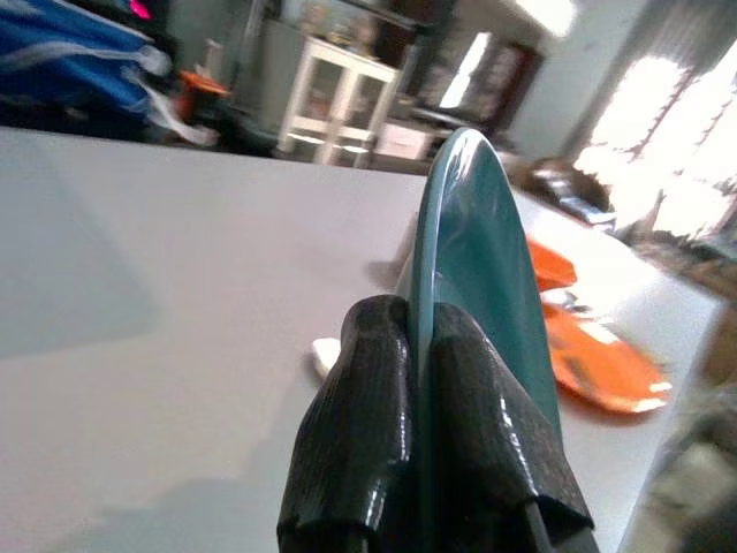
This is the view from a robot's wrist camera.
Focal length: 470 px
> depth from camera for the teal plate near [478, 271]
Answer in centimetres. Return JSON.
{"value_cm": 19.3}
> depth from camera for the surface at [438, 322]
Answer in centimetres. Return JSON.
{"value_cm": 7.9}
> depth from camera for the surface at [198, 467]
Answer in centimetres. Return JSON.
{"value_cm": 23.8}
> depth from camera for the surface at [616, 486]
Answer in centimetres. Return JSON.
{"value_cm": 35.5}
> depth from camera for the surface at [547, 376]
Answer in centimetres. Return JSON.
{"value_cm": 22.0}
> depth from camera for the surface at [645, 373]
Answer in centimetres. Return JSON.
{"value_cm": 52.0}
